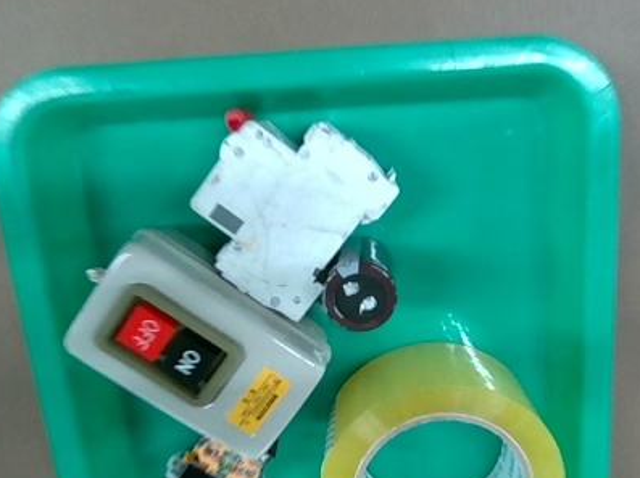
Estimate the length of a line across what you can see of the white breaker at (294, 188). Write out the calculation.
Actual size: about 7.8 cm
Edge pixels: (224, 277), (339, 132)
Size in pixels = sqrt((339 - 224)^2 + (277 - 132)^2) = 185 px
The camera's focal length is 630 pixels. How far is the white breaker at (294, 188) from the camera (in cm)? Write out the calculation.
Distance from the camera = focal length * actual size / size in pixels = 630 * 7.8 / 185 = 26.6 cm
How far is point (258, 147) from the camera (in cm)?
25.2
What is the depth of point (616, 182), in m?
0.267
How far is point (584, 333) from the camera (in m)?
0.285
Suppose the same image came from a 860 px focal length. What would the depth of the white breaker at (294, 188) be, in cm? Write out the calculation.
Distance from the camera = focal length * actual size / size in pixels = 860 * 7.8 / 185 = 36.3 cm
